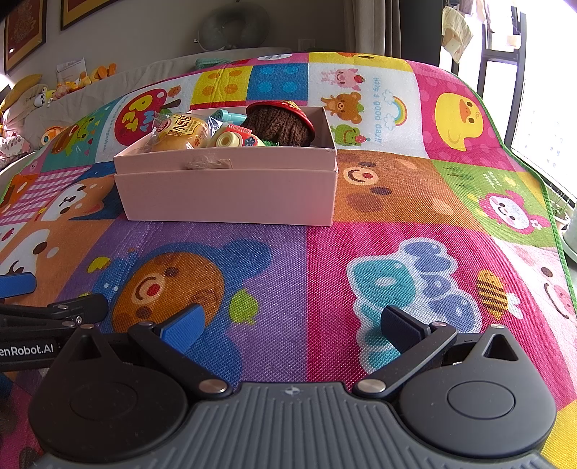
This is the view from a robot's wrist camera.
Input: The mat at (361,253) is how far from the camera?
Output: 197 millimeters
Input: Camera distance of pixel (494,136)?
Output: 382 millimeters
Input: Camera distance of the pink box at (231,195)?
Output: 207 millimeters
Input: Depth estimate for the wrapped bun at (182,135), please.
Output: 219 millimeters
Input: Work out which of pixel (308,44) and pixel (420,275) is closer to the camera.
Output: Pixel (420,275)
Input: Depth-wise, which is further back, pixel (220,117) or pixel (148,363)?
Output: Pixel (220,117)
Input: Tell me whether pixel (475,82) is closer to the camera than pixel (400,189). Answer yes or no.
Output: No
